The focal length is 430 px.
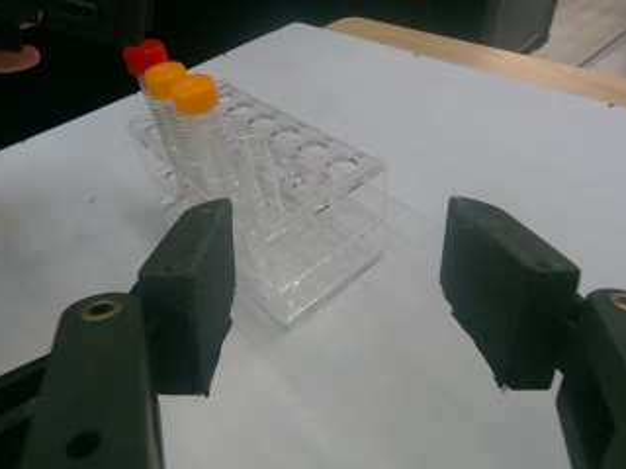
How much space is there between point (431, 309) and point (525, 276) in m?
0.171

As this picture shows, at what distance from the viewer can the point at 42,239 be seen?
312 millimetres

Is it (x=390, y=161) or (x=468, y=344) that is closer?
(x=468, y=344)

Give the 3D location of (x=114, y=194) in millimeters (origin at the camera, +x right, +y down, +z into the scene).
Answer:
(-161, -33, 343)

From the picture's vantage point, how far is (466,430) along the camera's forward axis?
0.626 ft

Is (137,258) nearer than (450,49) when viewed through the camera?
Yes

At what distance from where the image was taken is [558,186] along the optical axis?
0.980 ft

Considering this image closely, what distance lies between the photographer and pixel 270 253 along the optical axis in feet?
0.650

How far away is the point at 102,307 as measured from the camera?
0.069 meters

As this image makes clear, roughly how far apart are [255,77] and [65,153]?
20.9 centimetres

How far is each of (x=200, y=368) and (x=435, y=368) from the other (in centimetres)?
16.5

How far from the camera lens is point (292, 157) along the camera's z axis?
234 millimetres

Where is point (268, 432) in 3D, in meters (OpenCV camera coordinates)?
(-0.021, 0.093, 0.199)

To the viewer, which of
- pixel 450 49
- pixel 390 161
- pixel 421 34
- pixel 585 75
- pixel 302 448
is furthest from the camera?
pixel 421 34

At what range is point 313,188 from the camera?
21.4 centimetres

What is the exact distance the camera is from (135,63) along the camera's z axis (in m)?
0.219

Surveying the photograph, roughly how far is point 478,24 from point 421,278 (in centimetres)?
139.9
